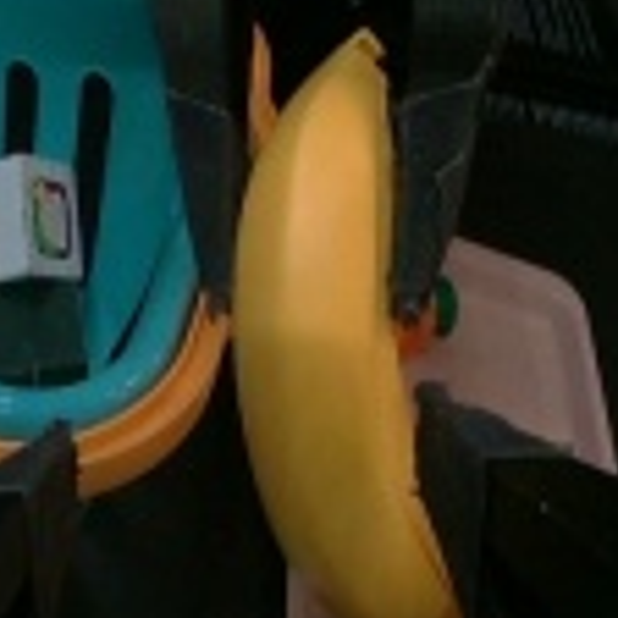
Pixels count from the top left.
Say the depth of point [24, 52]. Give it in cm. 36.6 cm from the camera.
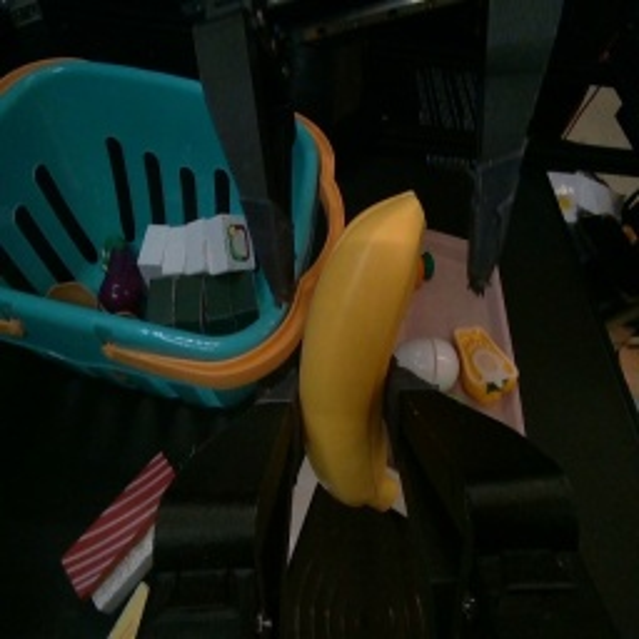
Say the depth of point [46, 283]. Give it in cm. 35.0 cm from the camera.
